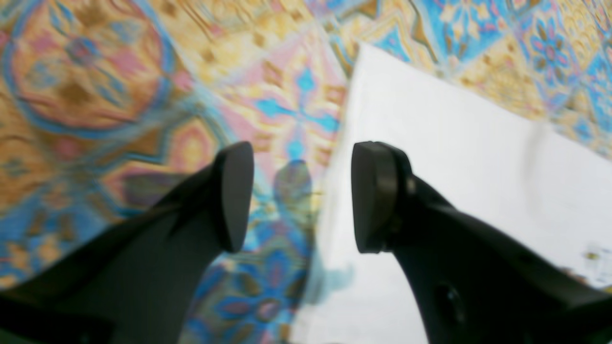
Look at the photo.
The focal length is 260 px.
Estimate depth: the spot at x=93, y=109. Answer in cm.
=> Estimated at 14.4 centimetres.
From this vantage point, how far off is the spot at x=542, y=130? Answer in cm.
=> Roughly 24.2 centimetres.
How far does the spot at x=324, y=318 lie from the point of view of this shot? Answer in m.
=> Approximately 0.180 metres.
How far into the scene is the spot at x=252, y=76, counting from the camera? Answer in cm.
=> 16.6 centimetres or so.
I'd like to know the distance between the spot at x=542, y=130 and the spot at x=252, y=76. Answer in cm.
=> Close to 26.8 centimetres.
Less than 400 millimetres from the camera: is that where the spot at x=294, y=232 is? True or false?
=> true
